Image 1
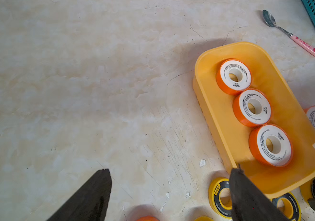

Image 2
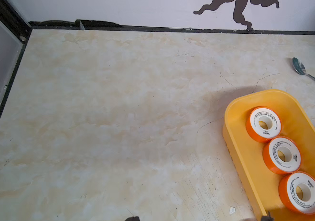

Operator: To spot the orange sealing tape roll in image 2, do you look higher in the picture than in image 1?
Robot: no
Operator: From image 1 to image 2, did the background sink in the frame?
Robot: yes
